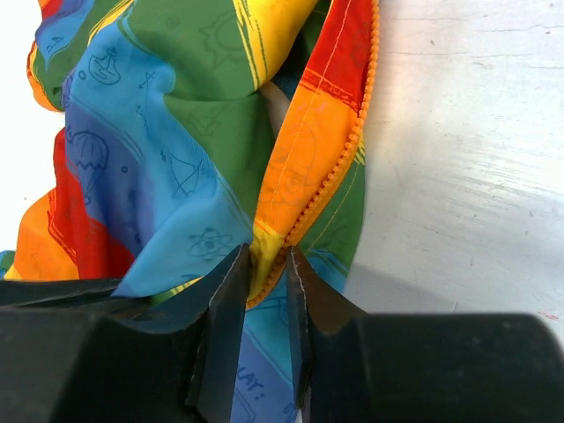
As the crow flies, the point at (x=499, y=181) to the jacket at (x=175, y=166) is 13 cm.
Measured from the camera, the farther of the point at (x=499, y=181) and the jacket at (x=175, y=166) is the jacket at (x=175, y=166).
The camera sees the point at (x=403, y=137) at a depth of 15 cm.
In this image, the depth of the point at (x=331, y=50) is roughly 13 cm.
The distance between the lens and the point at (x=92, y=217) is 18 cm.
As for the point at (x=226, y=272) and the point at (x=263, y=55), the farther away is the point at (x=263, y=55).
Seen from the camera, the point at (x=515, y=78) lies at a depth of 13 cm.
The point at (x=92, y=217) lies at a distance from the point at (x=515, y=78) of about 20 cm.
